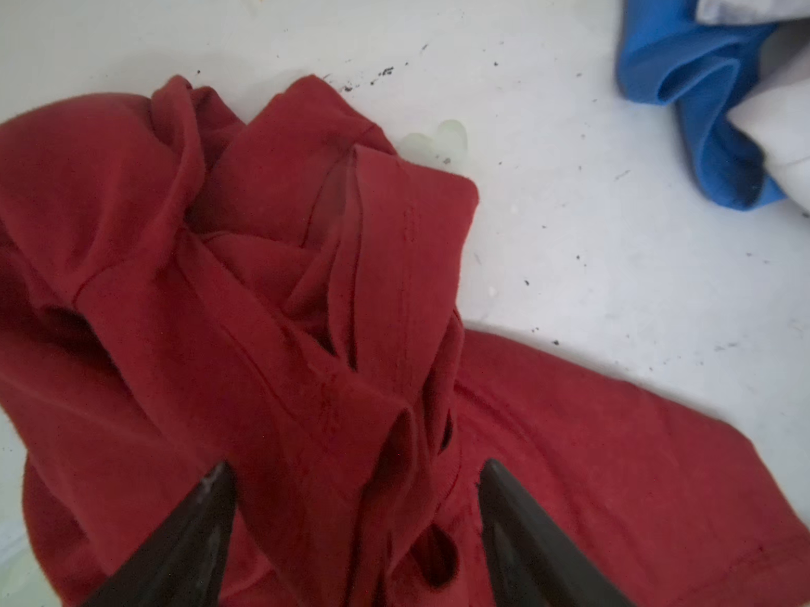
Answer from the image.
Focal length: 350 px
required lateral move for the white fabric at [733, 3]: right
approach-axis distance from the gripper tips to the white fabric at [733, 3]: 113 millimetres
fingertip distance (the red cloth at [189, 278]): 82 millimetres
